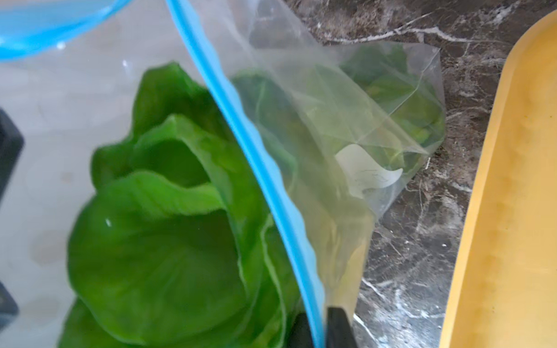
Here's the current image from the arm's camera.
**Determine whether the point at (475, 243) or the point at (368, 23) is closer to the camera.**
the point at (475, 243)

**Need depth of the point at (466, 263) from the camera. No need to be exact. Don't use digits.**
twenty-two centimetres

**How far is the point at (379, 290) from me, looking through this camera? No need to be exact. Don't use digits.**
thirty-five centimetres

**How much distance separates the camera from the point at (388, 221)? No need to be exact. Don't use digits.**
thirty-four centimetres

**Find the distance between the point at (385, 340) and the point at (466, 263). No need to be exact. Don't use digits.**
sixteen centimetres

**I want to know how far the point at (385, 340) is from the camera. No need to be exact. Don't use digits.**
thirty-four centimetres

**camera to the point at (417, 2) distance pls
No need to be exact. Don't use digits.**
thirty-three centimetres

